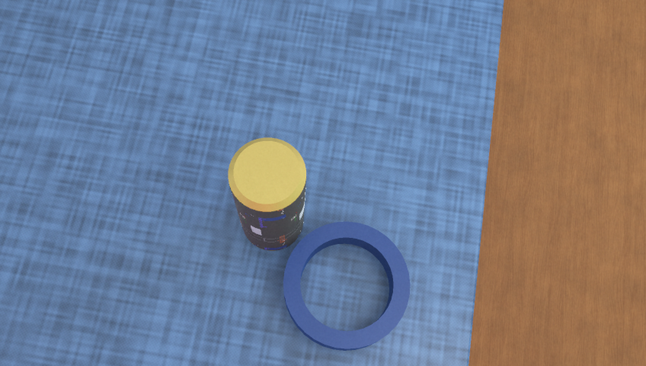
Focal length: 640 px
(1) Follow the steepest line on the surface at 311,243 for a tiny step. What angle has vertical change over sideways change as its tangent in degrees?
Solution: 0 deg
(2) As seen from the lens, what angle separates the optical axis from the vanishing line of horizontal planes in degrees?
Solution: 72 deg
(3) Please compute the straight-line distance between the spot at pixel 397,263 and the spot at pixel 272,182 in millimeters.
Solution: 152 millimetres
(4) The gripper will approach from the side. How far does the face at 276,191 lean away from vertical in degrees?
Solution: 90 deg
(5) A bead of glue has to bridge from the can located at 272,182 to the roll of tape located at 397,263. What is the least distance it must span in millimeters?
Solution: 6 millimetres
